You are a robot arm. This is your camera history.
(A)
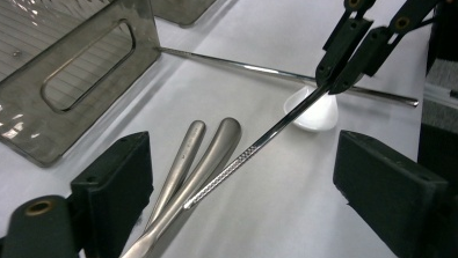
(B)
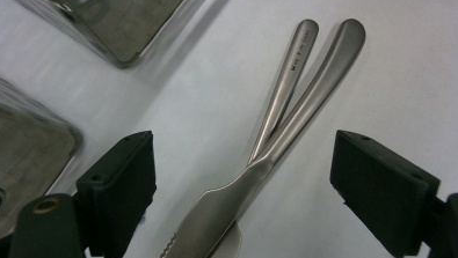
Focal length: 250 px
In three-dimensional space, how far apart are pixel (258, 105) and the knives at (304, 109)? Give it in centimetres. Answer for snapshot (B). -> 2.7 cm
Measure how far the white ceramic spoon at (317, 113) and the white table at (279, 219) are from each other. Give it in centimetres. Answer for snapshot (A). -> 9.1 cm
